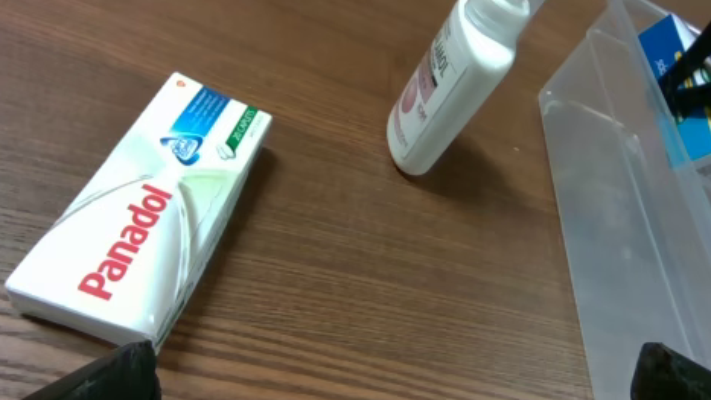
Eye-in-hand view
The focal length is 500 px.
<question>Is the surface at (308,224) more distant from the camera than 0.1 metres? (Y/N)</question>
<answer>Y</answer>
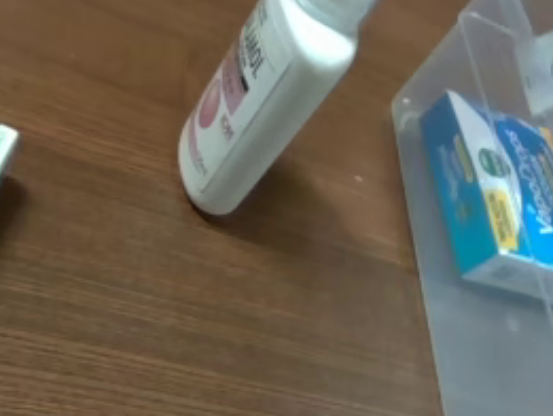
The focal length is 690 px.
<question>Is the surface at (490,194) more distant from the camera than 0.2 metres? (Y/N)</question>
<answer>Y</answer>
